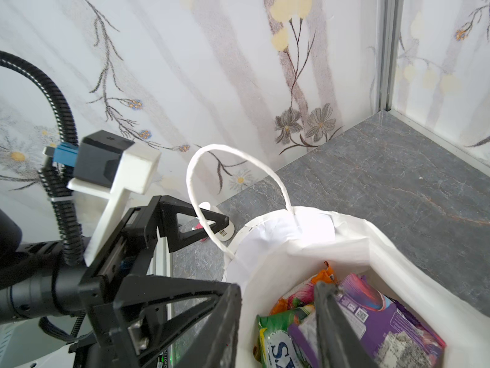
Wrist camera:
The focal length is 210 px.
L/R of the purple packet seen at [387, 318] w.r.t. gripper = Right
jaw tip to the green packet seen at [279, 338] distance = 7.5 inches
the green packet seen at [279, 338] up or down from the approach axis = Down
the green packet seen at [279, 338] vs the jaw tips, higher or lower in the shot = Lower
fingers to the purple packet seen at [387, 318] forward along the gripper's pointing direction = 3.0 inches
